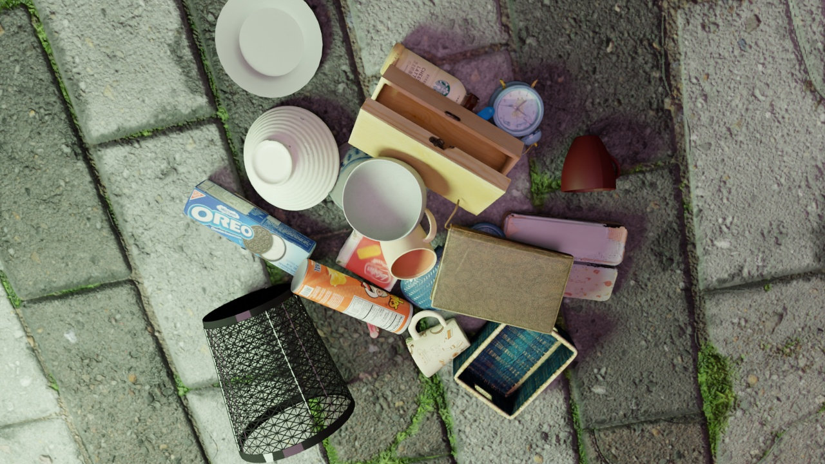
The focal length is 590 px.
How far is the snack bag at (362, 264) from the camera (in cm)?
105.6
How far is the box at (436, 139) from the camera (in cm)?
93.6
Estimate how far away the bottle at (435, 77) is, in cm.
95.0
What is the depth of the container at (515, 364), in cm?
108.4
